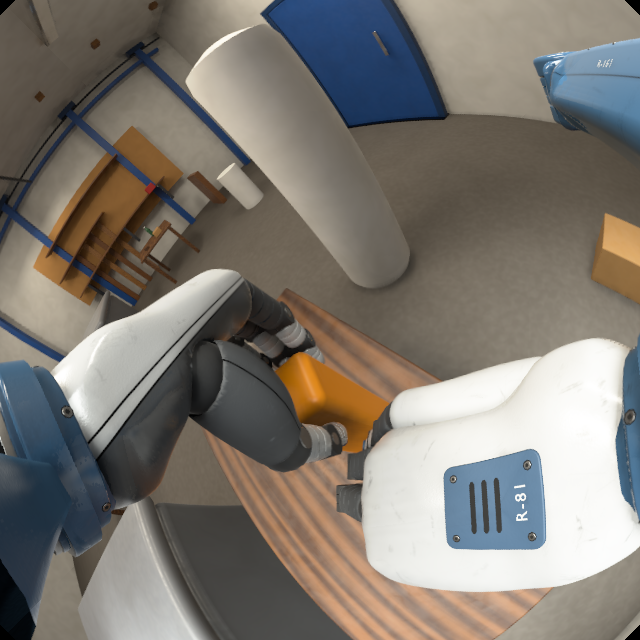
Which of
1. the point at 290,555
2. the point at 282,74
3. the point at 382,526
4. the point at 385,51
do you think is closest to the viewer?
the point at 382,526

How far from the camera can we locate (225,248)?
351.5cm

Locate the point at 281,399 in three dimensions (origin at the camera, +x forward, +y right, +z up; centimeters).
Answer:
(11.4, -1.7, -3.5)

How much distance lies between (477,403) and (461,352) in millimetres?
1361

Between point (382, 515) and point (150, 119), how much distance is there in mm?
7148

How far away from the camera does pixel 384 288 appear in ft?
5.679

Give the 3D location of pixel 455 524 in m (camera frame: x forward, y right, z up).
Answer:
(0.067, 0.049, -0.074)

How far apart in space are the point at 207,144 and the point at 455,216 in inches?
241.40

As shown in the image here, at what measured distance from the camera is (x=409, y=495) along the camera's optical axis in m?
0.092

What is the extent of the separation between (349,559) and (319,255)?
2.145m

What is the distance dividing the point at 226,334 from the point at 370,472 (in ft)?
0.337

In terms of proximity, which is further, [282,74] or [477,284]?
[477,284]

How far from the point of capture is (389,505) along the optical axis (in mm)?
99

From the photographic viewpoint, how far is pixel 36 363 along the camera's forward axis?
4023 millimetres

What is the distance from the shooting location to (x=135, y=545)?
2.239 ft

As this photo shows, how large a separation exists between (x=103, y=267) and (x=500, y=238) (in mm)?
6863

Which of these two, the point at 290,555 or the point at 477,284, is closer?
the point at 290,555

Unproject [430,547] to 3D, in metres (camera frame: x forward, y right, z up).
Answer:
(0.072, 0.044, -0.090)

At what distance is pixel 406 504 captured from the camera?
0.091m

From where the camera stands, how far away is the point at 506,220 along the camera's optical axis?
1.425 m

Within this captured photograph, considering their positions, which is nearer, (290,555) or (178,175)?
(290,555)

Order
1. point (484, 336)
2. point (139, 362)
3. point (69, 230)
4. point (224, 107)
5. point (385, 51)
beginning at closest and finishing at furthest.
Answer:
point (139, 362) < point (224, 107) < point (484, 336) < point (385, 51) < point (69, 230)

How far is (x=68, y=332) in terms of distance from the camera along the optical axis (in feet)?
14.884
